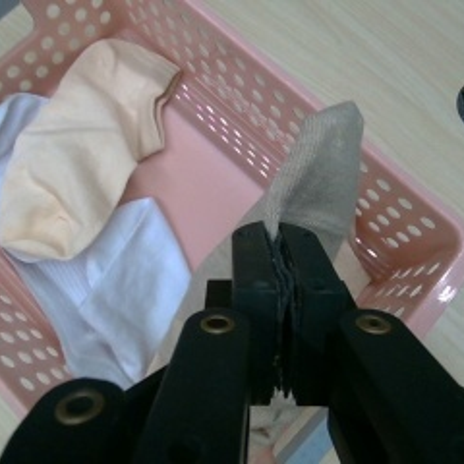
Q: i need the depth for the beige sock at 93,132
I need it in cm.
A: 27.4 cm
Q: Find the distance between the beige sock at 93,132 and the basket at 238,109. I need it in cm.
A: 9.7 cm
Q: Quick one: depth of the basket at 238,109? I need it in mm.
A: 286 mm
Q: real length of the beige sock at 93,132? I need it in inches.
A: 6.7 in
